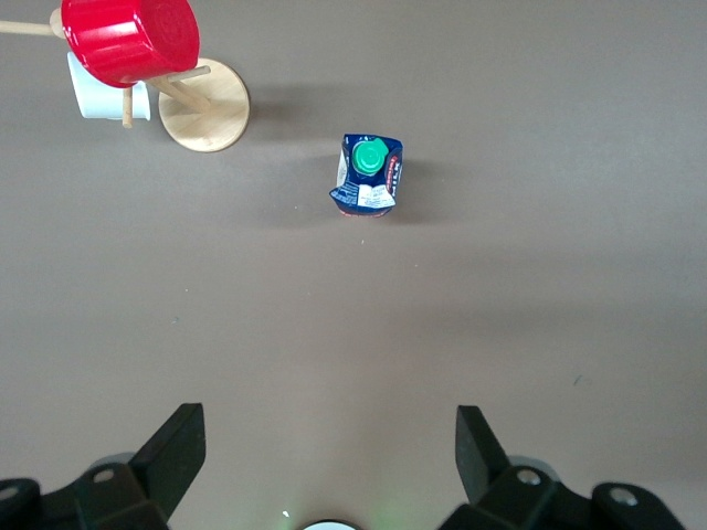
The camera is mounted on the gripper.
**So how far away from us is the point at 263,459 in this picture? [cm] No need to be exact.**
~68 cm

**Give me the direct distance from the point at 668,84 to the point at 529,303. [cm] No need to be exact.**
~35 cm

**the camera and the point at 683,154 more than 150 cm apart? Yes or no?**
no

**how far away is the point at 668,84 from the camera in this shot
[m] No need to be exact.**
~0.58 m

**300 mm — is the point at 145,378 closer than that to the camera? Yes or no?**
no

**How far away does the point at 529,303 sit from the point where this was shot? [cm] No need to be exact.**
~63 cm

